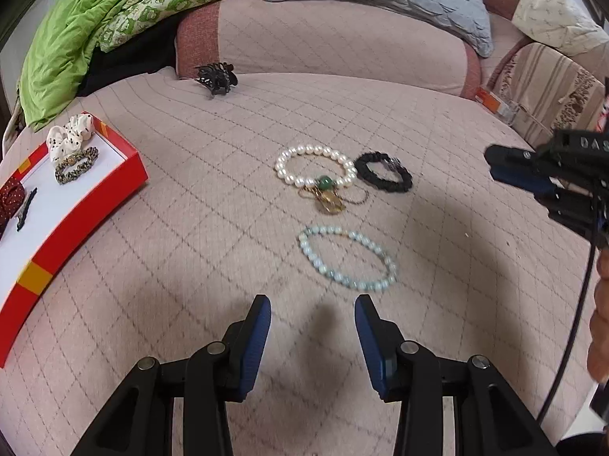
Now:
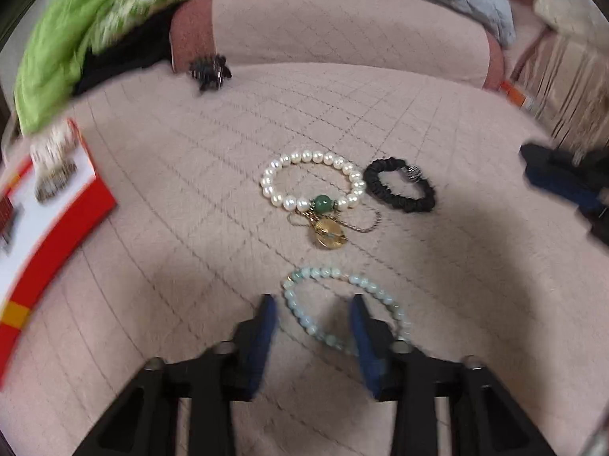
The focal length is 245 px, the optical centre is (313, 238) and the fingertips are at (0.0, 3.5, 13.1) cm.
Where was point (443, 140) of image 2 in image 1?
[419, 139]
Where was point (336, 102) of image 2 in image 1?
[329, 108]
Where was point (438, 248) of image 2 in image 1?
[416, 218]
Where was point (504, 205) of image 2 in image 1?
[471, 189]
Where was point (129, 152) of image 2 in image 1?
[151, 143]
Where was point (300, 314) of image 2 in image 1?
[314, 259]
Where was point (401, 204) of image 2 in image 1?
[385, 186]
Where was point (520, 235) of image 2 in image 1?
[486, 212]
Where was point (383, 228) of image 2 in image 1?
[371, 201]
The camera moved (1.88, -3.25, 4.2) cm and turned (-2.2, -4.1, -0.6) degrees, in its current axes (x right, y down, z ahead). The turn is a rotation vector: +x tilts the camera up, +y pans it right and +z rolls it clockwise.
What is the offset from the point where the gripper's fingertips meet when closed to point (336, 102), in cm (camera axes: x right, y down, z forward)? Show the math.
In image 1: (329, 108)
Lens distortion: significant, but it mostly cancels in the depth
Without the rotation = (329, 108) rotated by (2.2, 4.1, 0.6) degrees = (349, 95)
Shift in x = 349 - 336 = 13 px
Pixels from centre = 349 - 313 = 36 px
Depth = (focal length * move right - pixels from centre * move ahead) / shift = (245 * 1.88 - 36 * 4.2) / 13 = (460.6 - 151.2) / 13 = 309.4 / 13 = 23.8 cm
Right of the camera: about 2.5 cm
Down from the camera: about -15.0 cm
Offset = (right, down, depth) - fingertips = (2.5, -15.0, 23.8) - (0.0, 3.5, 13.1) = (2.5, -18.5, 10.7) cm
Would the fingertips close on that exact spot? no
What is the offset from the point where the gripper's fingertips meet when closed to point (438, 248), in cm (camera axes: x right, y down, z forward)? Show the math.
In image 1: (416, 218)
Lens distortion: too large to triangulate
Depth: about 15.5 cm
Right of the camera: about 8.8 cm
Down from the camera: about 0.7 cm
Offset = (right, down, depth) - fingertips = (8.8, 0.7, 15.5) - (0.0, 3.5, 13.1) = (8.8, -2.8, 2.4) cm
Would the fingertips close on that exact spot? no
